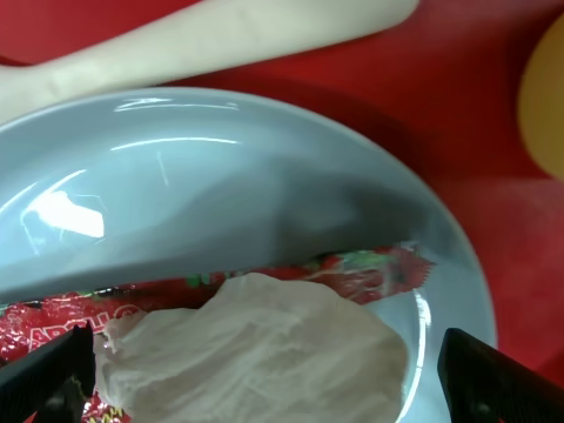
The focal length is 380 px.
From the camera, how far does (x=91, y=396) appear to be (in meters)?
0.095

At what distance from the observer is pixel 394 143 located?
0.383 feet

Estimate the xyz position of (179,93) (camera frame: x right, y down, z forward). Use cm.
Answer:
(-2.4, -2.7, 8.7)

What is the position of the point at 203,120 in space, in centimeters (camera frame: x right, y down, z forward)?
(-2.0, -2.3, 9.5)

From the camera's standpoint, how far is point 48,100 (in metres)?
0.093

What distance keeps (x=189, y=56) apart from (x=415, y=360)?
0.123 meters

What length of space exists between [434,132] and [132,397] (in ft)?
0.361

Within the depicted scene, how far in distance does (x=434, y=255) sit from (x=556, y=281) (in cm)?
6.6

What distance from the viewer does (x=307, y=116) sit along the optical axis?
9.0 cm

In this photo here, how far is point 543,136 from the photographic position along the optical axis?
0.111m

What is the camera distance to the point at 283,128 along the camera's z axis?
0.096 metres

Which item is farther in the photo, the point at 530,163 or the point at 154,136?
the point at 530,163

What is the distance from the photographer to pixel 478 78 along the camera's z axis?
0.376ft

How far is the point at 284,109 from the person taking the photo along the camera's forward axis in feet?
0.291

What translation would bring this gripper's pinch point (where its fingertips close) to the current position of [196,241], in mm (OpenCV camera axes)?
(-21, -25, 15)

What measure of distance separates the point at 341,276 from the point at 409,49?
67 mm

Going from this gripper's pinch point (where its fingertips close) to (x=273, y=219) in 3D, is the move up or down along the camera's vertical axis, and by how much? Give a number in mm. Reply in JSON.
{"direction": "up", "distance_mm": 32}

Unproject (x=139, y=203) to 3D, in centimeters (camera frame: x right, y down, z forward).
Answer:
(-3.9, -0.2, 10.4)

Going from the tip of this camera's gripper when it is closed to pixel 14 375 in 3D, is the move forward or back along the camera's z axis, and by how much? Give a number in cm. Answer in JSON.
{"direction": "back", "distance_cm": 2.9}

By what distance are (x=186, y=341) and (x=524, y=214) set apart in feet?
0.384

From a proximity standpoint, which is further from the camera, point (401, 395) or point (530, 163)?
point (530, 163)

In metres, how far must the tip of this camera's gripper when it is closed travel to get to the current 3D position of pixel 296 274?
0.020

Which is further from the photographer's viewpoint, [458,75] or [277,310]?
[458,75]

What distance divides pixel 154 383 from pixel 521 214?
125 millimetres

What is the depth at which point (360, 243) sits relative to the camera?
0.118 metres
